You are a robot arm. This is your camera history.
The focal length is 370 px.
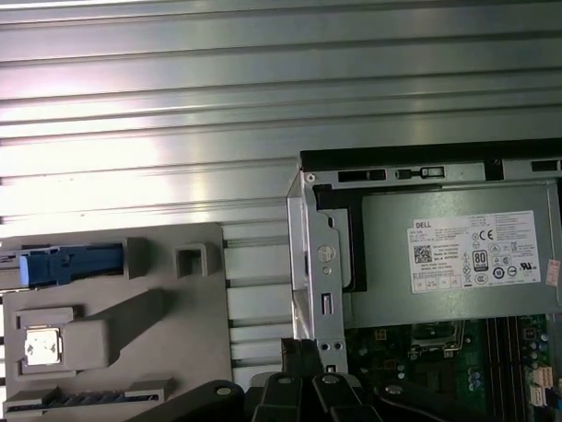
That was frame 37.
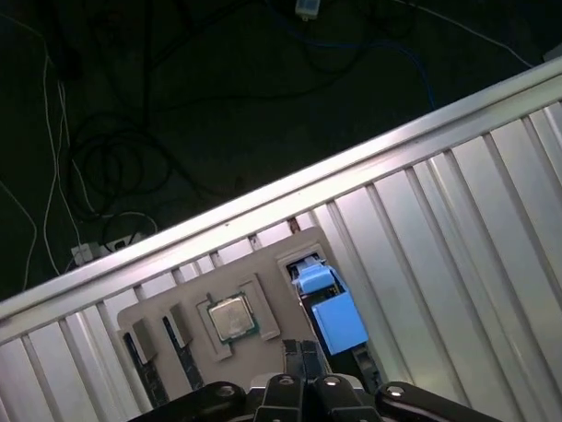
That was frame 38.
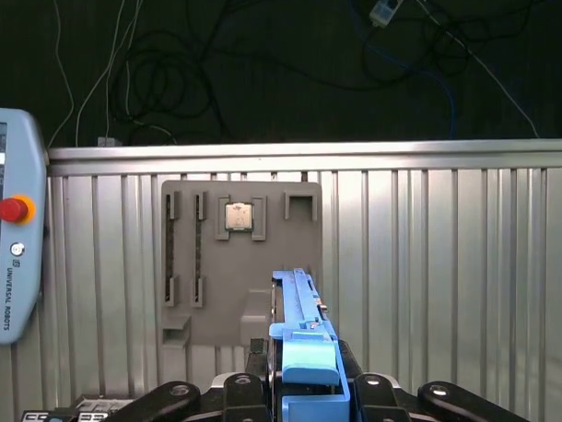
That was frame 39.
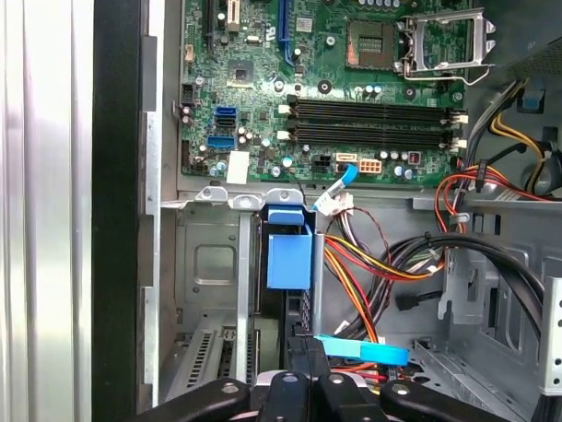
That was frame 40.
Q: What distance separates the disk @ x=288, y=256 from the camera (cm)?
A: 17.3
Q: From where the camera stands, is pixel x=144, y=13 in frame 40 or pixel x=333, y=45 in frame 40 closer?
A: pixel x=144, y=13 in frame 40
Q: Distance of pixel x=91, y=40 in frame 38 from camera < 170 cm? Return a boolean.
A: true
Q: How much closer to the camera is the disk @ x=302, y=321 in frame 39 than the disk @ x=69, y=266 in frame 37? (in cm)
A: 9.5
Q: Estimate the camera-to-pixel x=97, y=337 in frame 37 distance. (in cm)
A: 21.7
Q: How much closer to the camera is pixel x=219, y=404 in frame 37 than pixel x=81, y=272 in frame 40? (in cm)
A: 5.4
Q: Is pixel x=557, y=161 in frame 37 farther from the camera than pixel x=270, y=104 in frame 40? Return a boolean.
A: false
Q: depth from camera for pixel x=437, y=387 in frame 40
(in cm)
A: 26.5
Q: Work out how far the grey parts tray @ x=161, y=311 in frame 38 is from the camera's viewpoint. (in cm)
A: 31.7
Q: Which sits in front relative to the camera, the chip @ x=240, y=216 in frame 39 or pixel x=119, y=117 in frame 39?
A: chip @ x=240, y=216 in frame 39
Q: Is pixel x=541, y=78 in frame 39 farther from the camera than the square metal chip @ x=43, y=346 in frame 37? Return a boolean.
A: true
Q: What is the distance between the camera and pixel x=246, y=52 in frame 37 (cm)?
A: 38.1
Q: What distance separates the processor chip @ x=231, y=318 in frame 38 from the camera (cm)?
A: 32.1
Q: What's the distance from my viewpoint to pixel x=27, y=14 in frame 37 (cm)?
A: 37.7
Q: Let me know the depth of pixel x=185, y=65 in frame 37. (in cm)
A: 37.8
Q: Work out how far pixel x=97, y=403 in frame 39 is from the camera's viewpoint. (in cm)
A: 47.0
